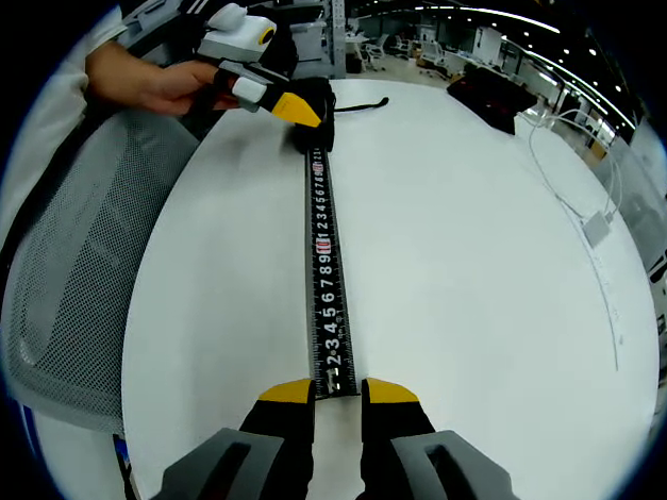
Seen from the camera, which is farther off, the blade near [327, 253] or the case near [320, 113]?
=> case
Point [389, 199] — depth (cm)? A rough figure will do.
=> 20
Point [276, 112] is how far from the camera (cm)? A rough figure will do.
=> 19
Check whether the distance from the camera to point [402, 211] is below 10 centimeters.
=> no
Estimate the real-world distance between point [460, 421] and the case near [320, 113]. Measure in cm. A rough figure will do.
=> 30
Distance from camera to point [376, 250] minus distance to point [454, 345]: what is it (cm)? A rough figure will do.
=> 4
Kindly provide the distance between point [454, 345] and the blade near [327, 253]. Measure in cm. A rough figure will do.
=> 11
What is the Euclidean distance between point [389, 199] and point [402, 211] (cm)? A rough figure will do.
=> 2
